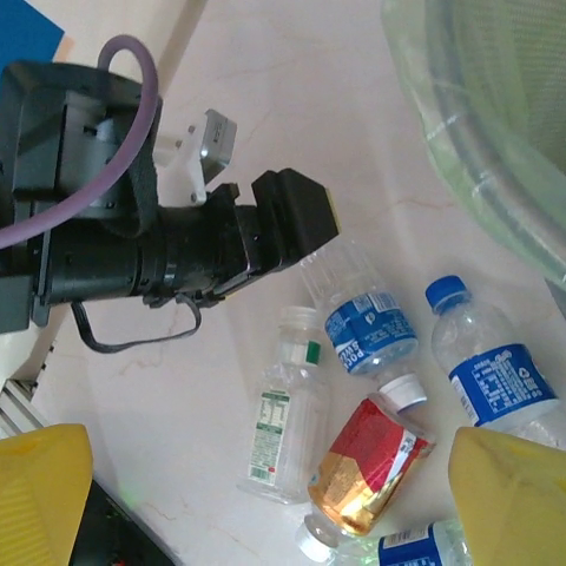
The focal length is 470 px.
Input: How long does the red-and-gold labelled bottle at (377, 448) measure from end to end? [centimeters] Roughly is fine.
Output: Approx. 9 centimeters
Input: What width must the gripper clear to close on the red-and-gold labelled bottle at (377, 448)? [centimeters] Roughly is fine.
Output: Approx. 5 centimeters
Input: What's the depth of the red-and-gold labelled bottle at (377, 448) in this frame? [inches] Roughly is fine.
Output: Approx. 13 inches
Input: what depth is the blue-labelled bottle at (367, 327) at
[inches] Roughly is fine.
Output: Approx. 14 inches
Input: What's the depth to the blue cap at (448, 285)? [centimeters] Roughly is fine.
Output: Approx. 35 centimeters
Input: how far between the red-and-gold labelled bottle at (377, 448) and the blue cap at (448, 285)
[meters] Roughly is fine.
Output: Approx. 0.13 meters
